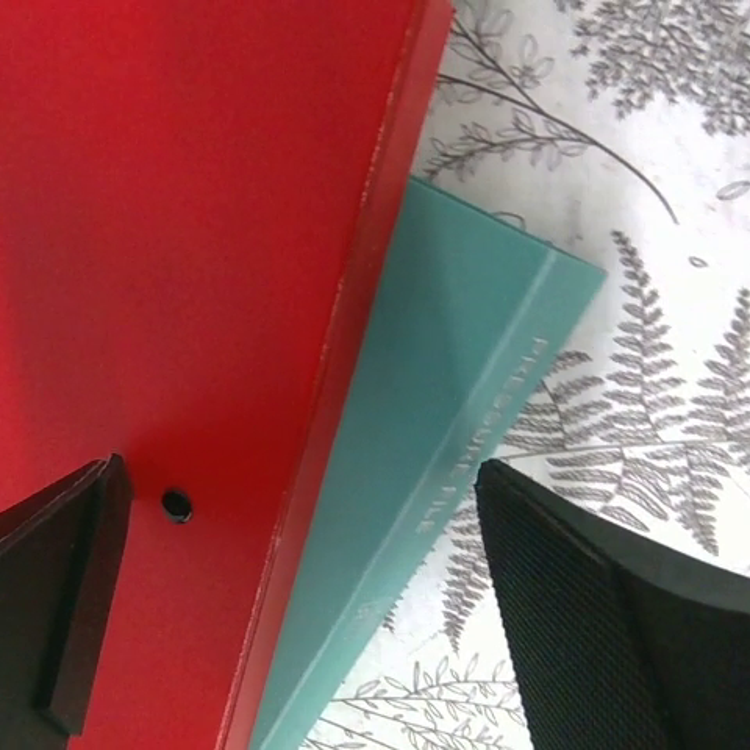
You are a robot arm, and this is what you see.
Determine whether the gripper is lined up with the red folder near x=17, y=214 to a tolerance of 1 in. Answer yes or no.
No

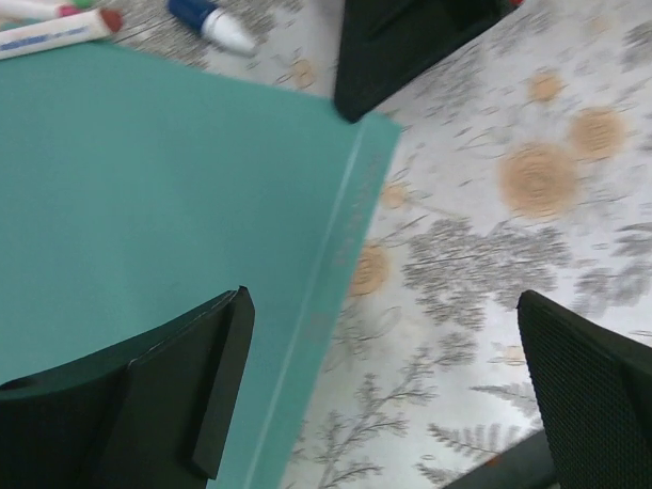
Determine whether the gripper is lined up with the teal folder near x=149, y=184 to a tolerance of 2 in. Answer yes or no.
No

